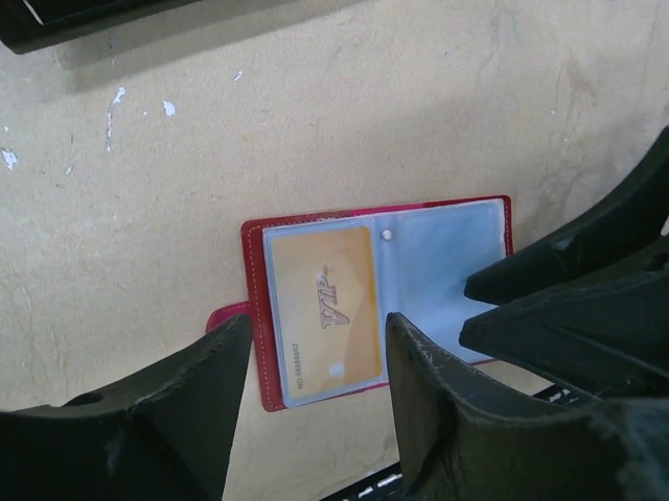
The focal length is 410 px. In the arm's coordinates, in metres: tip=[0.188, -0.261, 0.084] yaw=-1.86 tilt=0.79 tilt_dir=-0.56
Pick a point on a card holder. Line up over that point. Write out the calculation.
Card holder: pixel (328, 271)
Spot straight below the gripper: (289, 294)
Gap right in the image ≈ 0.021 m
Gap up in the image ≈ 0.010 m
Image right, in the arm's axes = (cos(yaw), sin(yaw)) = (cos(-1.86), sin(-1.86)) = (-0.285, -0.958)
Image up, in the arm's axes = (-sin(yaw), cos(yaw)) = (0.958, -0.285)
Move = gap right × image right + gap up × image up = 0.021 × (-0.285, -0.958) + 0.010 × (0.958, -0.285) = (0.004, -0.023) m
New position = tip + move = (0.188, -0.261) + (0.004, -0.023) = (0.192, -0.284) m
Length of the move = √(0.004² + (-0.023)²) = 0.023 m
Already lined up (within 0.02 m)? 0.023 ≥ 0.02, so no
